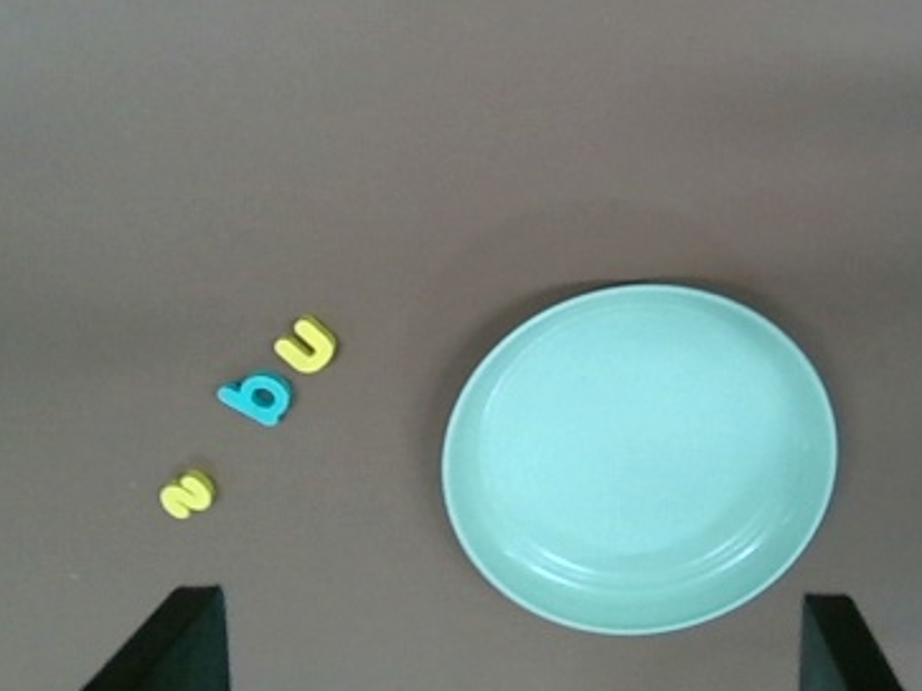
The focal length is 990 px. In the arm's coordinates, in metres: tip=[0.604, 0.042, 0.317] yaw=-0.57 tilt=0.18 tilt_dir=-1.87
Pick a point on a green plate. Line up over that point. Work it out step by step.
Green plate: at (641, 458)
Going straight down, the gripper lands at: (525, 191)
Error right in the picture ≈ 0.057 m
Error up in the picture ≈ -0.145 m
Picture right, in the arm's axes = (cos(yaw), sin(yaw)) = (cos(-0.57), sin(-0.57)) = (0.842, -0.540)
Picture up, in the arm's axes = (-sin(yaw), cos(yaw)) = (0.540, 0.842)
Move = error right · picture right + error up · picture up = 0.057 · (0.842, -0.540) + (-0.145) · (0.540, 0.842) = (-0.030, -0.153) m
Target = tip + move = (0.604, 0.042) + (-0.030, -0.153) = (0.574, -0.111) m
Distance to move = √((-0.030)² + (-0.153)²) = 0.156 m
Lined up to begin with (within 0.02 m)? 0.156 ≥ 0.02, so no
